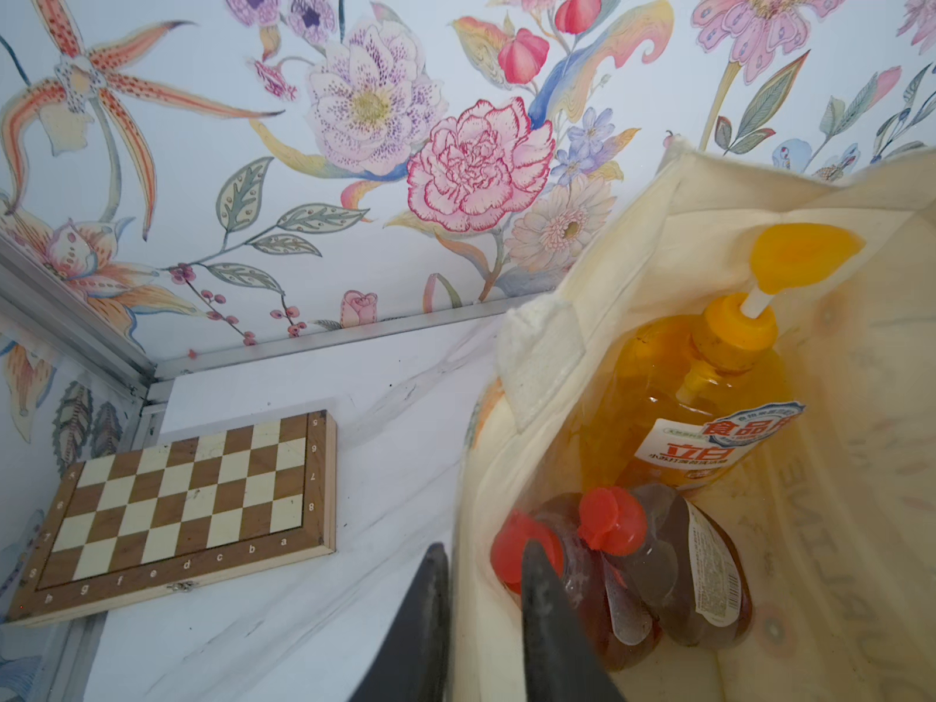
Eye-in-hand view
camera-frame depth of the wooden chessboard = 34 cm
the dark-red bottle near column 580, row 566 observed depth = 21 cm
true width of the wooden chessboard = 13 cm
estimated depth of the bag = 20 cm
